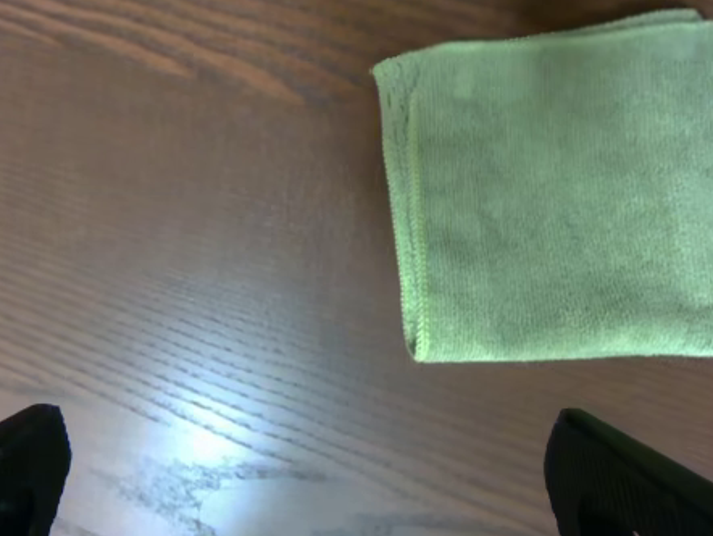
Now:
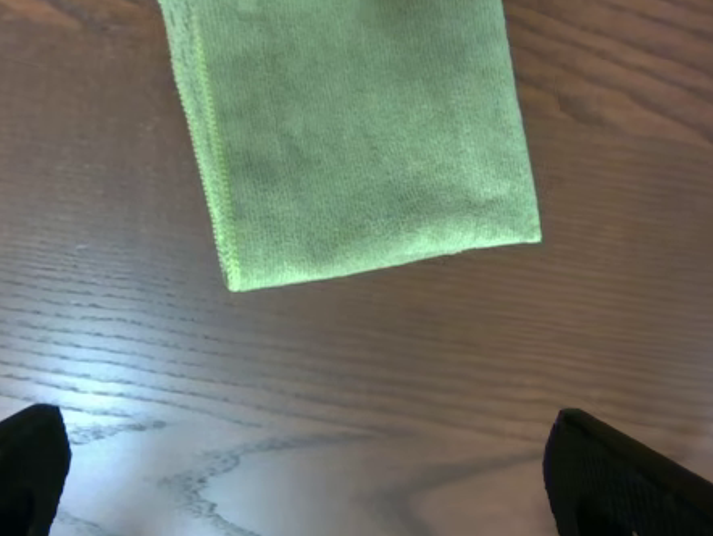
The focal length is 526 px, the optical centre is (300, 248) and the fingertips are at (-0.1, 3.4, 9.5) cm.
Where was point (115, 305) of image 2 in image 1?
[296, 355]
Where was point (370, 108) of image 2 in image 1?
[574, 198]
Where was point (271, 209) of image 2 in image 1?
[466, 286]
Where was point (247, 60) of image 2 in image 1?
[457, 143]
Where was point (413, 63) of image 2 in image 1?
[627, 157]
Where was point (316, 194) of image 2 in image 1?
[511, 277]
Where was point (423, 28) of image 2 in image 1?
[642, 122]
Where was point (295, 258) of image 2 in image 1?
[485, 338]
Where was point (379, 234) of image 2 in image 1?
[576, 327]
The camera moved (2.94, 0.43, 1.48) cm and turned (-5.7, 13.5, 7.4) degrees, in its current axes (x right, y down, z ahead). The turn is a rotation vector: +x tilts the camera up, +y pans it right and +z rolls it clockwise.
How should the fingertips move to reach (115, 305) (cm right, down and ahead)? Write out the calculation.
In image 1: (296, 355)
Lens distortion: small
Corrected for the turn = (296, 355) rotated by (5.7, -13.5, -7.4) degrees = (182, 311)
Disparity in x = 182 - 115 = 67 px
Pixels from centre = 182 - 300 = -118 px
Depth = (focal length * move right - pixels from centre * move ahead) / disparity = (526 * 2.94 - (-118) * 1.48) / 67 = (1546.44 - (-174.64)) / 67 = 1721.08 / 67 = 25.7 cm
Right of the camera = (x - centre x) * depth / focal length = (115 - 300) * 25.7 / 526 = -9.0 cm
Down from the camera = (y - centre y) * depth / focal length = (305 - 248) * 25.7 / 526 = 2.8 cm
Offset = (right, down, depth) - fingertips = (-9.0, 2.8, 25.7) - (-0.1, 3.4, 9.5) = (-8.9, -0.6, 16.2) cm
Between the fingers? no
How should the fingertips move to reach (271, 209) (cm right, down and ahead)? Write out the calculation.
In image 1: (466, 286)
Lens distortion: small
Corrected for the turn = (466, 286) rotated by (5.7, -13.5, -7.4) degrees = (337, 220)
Disparity in x = 337 - 271 = 66 px
Pixels from centre = 337 - 300 = 37 px
Depth = (focal length * move right - pixels from centre * move ahead) / disparity = (526 * 2.94 - 37 * 1.48) / 66 = (1546.44 - 54.76) / 66 = 1491.68 / 66 = 22.6 cm
Right of the camera = (x - centre x) * depth / focal length = (271 - 300) * 22.6 / 526 = -1.2 cm
Down from the camera = (y - centre y) * depth / focal length = (209 - 248) * 22.6 / 526 = -1.7 cm
Offset = (right, down, depth) - fingertips = (-1.2, -1.7, 22.6) - (-0.1, 3.4, 9.5) = (-1.1, -5.1, 13.1) cm
Between the fingers? no
